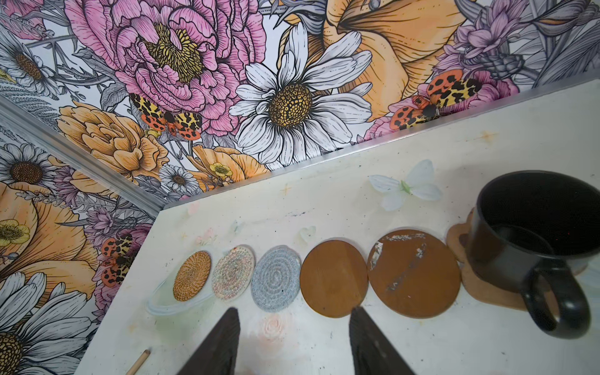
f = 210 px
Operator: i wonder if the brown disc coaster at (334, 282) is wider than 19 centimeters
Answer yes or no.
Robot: no
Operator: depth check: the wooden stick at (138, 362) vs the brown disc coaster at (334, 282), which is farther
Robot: wooden stick
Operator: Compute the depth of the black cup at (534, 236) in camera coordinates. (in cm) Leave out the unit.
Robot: 23.6
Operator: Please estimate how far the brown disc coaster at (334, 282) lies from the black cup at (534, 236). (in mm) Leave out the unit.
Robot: 239
